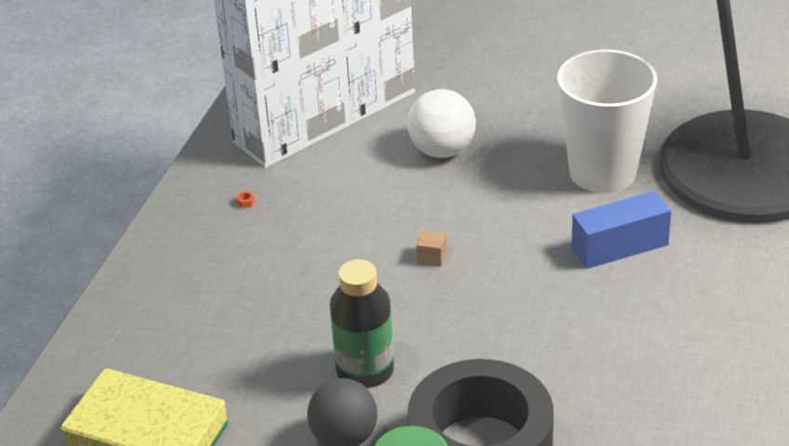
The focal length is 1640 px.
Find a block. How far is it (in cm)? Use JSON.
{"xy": [621, 229], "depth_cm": 146.7}
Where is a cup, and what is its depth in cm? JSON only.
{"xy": [605, 127], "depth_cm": 150.3}
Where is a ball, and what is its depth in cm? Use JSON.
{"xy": [341, 413], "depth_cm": 129.0}
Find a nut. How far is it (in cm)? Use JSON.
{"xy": [246, 199], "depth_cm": 158.1}
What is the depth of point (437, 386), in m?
1.309
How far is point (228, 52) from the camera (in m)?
1.571
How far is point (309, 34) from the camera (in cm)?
156.8
